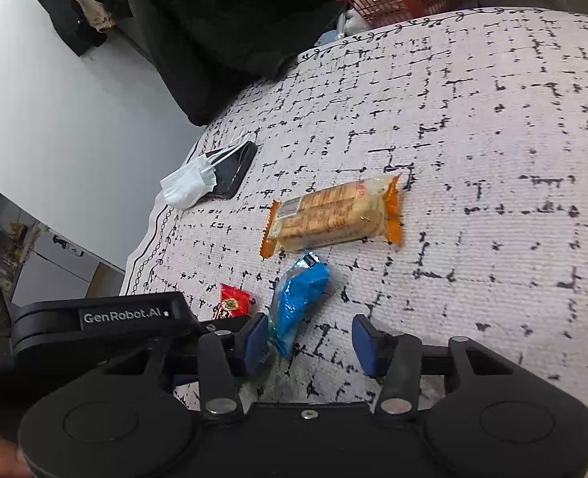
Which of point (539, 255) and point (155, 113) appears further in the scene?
point (155, 113)

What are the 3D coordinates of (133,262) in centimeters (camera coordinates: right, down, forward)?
(-26.4, 3.7, 43.8)

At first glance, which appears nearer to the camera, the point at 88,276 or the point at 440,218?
the point at 440,218

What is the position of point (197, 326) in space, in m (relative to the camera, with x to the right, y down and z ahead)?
(-0.044, 0.039, 0.125)

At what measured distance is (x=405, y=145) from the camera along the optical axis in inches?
7.78

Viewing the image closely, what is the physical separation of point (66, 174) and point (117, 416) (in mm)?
1391

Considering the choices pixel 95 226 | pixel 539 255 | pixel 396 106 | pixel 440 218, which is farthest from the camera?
pixel 95 226

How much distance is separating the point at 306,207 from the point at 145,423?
164mm

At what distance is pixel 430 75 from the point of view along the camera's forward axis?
210mm

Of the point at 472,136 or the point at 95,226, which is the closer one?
the point at 472,136

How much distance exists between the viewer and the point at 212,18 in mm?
344

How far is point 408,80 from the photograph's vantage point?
0.228m

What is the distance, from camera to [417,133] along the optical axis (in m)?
0.194

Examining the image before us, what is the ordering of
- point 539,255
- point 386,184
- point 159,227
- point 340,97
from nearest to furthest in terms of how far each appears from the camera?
point 539,255 < point 386,184 < point 340,97 < point 159,227

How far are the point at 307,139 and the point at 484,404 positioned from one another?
262 millimetres

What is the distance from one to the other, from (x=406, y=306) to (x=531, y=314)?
65 mm

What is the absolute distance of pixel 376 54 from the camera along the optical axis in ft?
0.894

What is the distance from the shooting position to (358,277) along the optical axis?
0.559ft

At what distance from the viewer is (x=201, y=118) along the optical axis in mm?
485

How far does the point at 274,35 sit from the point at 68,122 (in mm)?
1159

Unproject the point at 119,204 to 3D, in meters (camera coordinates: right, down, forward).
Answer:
(-0.802, -0.162, 1.197)

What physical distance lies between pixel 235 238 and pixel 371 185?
0.487ft

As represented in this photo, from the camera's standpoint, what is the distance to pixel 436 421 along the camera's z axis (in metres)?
0.046
